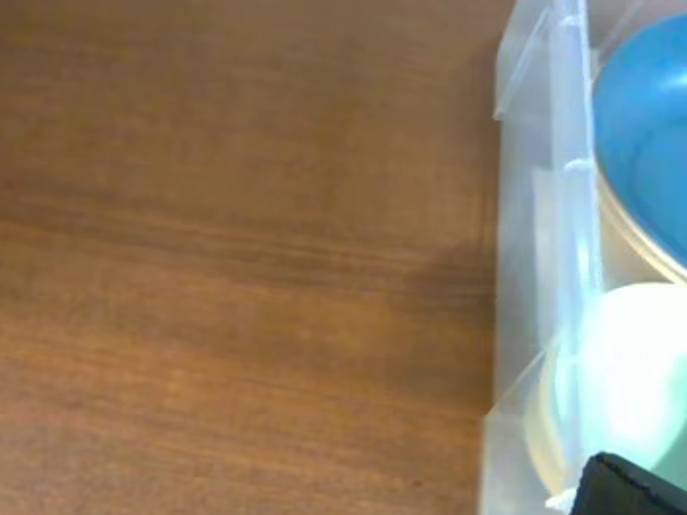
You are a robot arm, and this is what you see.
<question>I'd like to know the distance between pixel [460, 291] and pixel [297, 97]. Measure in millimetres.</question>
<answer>Close to 167 millimetres.</answer>
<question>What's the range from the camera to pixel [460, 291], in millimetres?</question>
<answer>Its depth is about 377 millimetres.</answer>
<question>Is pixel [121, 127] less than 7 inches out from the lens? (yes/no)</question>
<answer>no</answer>
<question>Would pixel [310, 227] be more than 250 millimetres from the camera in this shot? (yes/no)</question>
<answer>yes</answer>
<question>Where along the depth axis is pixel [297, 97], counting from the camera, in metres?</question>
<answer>Looks like 0.427 metres.</answer>
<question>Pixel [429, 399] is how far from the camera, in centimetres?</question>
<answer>The depth is 34.2 centimetres.</answer>
